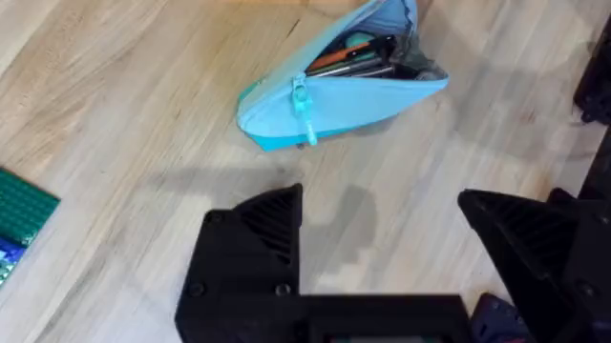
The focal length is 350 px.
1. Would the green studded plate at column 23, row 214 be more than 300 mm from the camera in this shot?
yes
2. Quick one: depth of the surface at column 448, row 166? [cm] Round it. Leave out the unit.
45
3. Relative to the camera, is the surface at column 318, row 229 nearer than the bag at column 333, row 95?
no
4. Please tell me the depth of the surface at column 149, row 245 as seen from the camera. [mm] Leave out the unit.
377
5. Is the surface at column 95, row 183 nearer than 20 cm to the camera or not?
no
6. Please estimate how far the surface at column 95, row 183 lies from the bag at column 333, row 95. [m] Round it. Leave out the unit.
0.27
